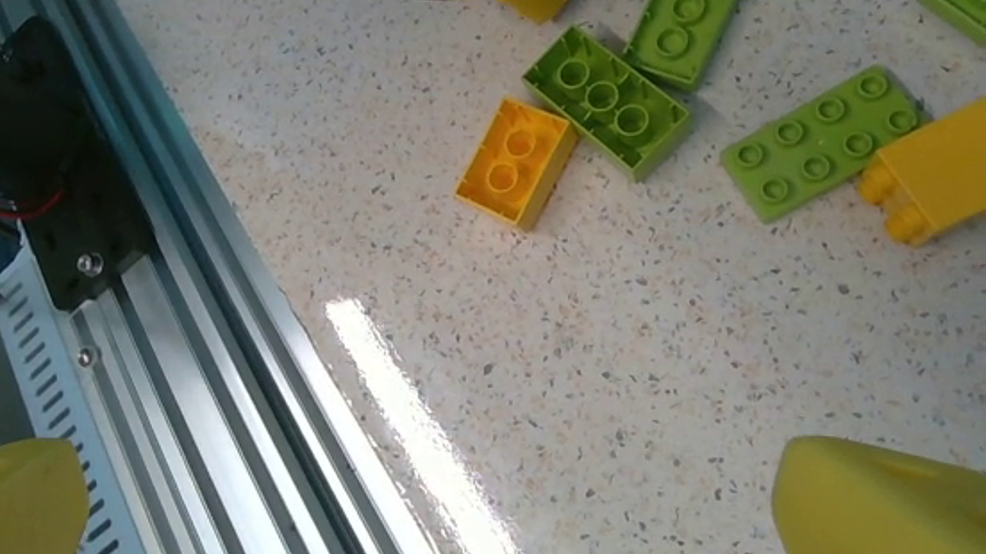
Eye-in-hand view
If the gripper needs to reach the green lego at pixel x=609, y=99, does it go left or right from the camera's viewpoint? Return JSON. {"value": "right"}
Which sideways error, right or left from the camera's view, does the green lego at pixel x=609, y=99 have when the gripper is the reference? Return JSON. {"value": "right"}
